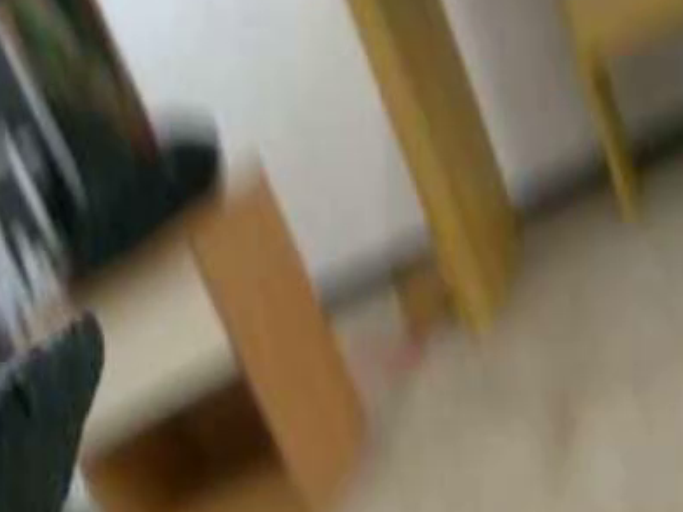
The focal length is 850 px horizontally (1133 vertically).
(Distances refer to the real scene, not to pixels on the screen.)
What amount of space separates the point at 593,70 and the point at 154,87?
1200mm

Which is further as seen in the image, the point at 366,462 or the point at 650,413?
the point at 366,462

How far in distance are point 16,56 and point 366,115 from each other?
1.377 meters

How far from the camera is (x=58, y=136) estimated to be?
2911 millimetres

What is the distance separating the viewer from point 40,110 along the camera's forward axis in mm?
2907

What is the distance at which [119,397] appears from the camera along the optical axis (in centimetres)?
144.0

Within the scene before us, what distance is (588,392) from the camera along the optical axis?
1.300 m

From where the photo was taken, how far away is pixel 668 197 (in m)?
1.689

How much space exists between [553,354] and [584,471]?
1.058 ft

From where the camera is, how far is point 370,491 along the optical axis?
4.736ft

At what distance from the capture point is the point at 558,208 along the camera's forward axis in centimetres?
200.9

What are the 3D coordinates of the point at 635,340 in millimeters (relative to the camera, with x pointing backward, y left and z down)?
(-1337, -474, 101)

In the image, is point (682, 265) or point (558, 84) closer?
point (682, 265)

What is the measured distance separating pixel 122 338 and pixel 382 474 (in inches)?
18.60

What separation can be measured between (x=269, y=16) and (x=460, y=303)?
0.785m

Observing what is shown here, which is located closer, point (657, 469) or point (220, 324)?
point (657, 469)

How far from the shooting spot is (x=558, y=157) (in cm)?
198.9

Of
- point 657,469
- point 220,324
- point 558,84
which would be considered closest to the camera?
point 657,469

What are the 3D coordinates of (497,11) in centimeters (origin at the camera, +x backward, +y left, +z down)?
(-195.1, -35.8, -41.5)

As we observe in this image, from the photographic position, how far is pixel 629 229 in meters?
1.677

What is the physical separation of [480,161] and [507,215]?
143 millimetres

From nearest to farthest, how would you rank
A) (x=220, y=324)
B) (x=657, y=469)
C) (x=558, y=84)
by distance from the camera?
1. (x=657, y=469)
2. (x=220, y=324)
3. (x=558, y=84)

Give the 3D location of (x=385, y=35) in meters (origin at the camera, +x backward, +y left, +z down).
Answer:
(-1.601, -0.086, -0.305)
